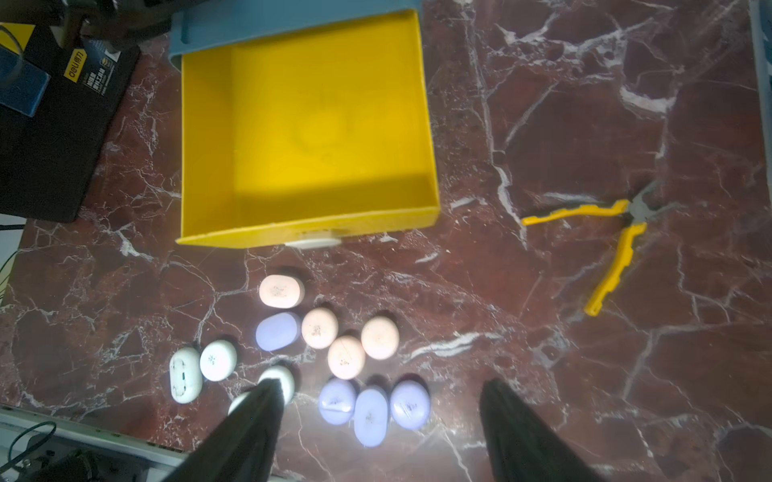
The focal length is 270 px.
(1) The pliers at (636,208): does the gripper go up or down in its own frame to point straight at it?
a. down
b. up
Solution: a
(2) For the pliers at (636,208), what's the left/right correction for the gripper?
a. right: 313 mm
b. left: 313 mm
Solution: a
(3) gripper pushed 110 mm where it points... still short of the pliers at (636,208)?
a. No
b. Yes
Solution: b
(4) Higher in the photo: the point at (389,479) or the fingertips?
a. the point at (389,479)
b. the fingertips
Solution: b
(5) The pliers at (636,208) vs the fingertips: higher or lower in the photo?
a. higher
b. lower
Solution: a
